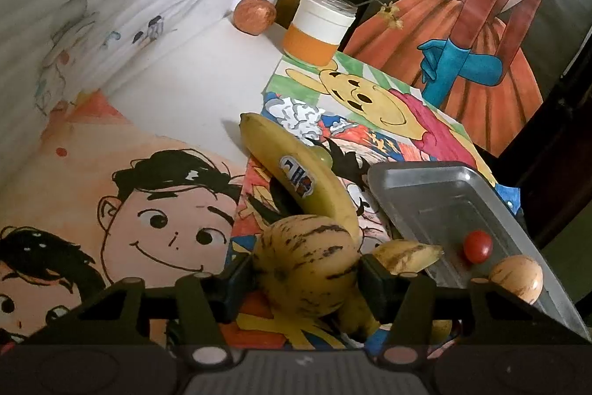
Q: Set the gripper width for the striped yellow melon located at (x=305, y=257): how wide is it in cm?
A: 4.9
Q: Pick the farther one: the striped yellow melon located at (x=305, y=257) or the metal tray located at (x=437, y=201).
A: metal tray
